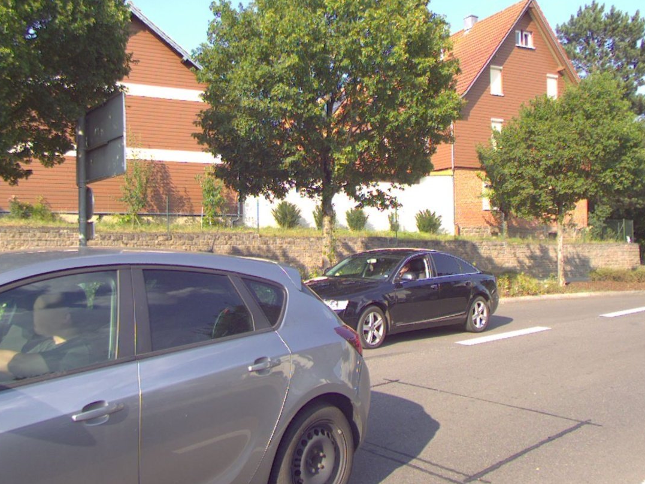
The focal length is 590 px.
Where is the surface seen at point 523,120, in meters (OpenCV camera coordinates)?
(6.70, -3.97, 21.06)

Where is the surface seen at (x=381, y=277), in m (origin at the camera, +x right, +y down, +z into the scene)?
(0.89, 0.53, 9.50)

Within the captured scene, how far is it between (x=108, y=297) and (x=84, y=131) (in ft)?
31.2

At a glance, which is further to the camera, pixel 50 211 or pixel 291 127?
pixel 50 211

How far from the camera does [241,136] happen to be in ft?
43.7

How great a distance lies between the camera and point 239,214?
25.8m

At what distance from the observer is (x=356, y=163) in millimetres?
15650

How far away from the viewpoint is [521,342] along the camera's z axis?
9.74 m

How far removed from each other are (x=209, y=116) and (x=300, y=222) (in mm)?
13366

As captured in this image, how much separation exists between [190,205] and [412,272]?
16.8 metres

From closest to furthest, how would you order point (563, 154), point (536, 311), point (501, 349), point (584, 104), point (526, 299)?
point (501, 349) < point (536, 311) < point (526, 299) < point (563, 154) < point (584, 104)

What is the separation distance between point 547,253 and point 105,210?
68.2ft

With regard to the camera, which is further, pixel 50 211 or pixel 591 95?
pixel 50 211

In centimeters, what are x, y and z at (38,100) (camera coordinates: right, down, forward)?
(-479, -230, 956)

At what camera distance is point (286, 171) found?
1470cm

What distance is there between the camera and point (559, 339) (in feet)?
32.8

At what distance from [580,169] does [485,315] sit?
11.4m

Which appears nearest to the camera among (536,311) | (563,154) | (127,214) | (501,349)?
(501,349)

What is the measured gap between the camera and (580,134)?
19580mm

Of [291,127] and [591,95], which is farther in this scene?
[591,95]

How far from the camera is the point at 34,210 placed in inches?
838

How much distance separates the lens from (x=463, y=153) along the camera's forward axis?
104 feet

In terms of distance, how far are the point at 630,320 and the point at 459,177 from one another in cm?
1942
